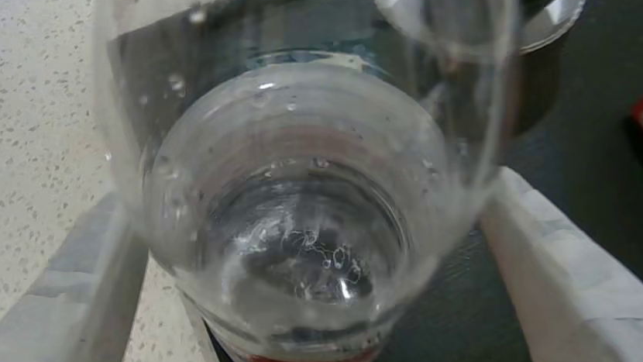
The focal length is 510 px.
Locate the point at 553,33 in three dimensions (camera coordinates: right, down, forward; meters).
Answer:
(0.119, -0.076, 0.276)

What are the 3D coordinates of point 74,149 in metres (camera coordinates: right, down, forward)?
(-0.137, -0.018, 0.267)

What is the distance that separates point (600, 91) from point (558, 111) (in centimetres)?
2.6

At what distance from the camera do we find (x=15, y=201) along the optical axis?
251 mm

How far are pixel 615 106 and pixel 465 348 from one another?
149 millimetres

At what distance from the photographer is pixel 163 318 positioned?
0.220 metres

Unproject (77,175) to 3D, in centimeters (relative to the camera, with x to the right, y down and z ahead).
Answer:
(-13.2, -0.3, 25.9)

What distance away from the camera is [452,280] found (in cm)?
22.4

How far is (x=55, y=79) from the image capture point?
0.291 metres

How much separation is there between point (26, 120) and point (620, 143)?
31.8 cm

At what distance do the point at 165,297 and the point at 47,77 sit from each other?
16.5cm

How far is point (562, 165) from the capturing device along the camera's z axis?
0.830ft

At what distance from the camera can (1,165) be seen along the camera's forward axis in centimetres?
26.3

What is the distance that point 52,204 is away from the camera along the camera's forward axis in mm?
251

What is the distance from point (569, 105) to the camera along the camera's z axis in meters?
0.270

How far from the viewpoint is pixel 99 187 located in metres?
0.256
